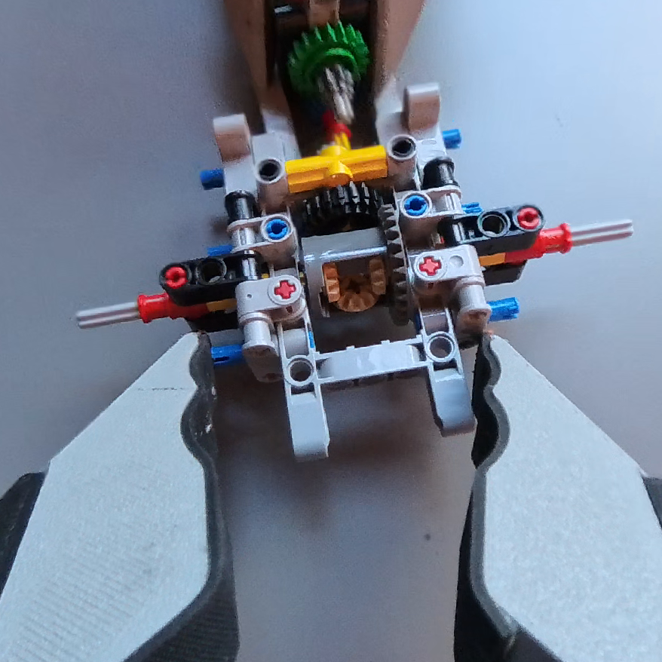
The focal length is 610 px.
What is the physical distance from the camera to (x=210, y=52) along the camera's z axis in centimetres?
20.2

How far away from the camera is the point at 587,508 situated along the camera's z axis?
0.270ft

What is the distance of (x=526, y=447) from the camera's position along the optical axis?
3.75 inches

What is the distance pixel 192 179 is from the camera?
0.188 metres

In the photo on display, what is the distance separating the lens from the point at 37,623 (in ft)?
0.219

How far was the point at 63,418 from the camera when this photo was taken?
0.167 m
